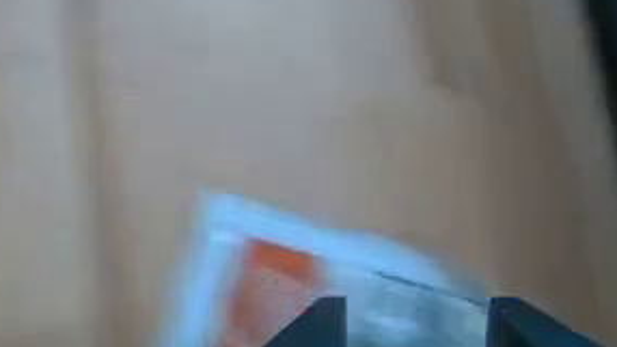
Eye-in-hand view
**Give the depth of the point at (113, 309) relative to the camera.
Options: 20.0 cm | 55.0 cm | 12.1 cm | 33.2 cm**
12.1 cm

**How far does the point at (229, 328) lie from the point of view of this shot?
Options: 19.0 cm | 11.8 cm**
11.8 cm

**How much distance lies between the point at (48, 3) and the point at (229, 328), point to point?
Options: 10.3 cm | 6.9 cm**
6.9 cm

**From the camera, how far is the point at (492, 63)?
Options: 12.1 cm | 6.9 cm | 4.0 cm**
12.1 cm

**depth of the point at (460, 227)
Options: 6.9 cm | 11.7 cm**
11.7 cm

